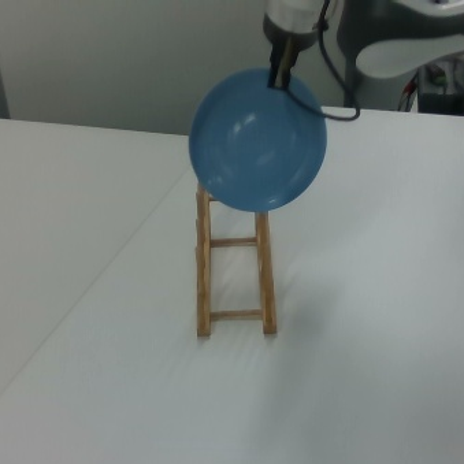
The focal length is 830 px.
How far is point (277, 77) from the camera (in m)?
1.07
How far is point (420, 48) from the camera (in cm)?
85.0
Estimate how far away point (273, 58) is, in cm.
109.9
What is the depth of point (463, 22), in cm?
82.2
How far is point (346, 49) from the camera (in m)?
0.88
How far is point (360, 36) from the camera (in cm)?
85.5
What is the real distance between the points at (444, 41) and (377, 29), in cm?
6.9
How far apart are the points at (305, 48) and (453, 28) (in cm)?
24.8
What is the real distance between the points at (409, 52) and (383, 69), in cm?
3.3
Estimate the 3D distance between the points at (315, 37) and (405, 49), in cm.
20.0
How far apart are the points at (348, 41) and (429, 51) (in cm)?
8.3
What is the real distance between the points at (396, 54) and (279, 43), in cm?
21.4
